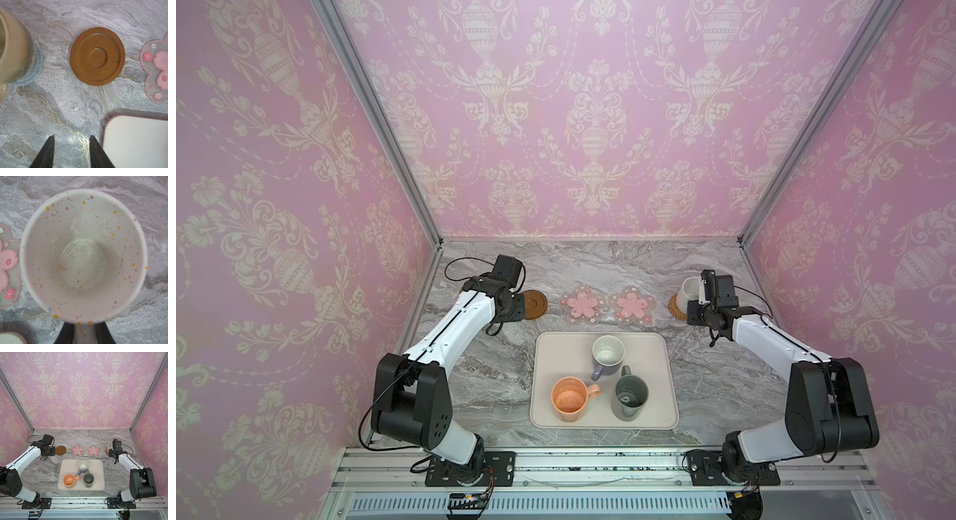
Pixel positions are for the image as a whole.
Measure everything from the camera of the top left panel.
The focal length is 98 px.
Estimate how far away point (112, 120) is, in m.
0.19
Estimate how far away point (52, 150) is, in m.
0.08
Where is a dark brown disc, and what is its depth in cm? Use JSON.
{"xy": [97, 56], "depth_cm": 20.0}
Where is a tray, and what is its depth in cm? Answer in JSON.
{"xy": [144, 142], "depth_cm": 20.8}
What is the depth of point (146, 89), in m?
0.20
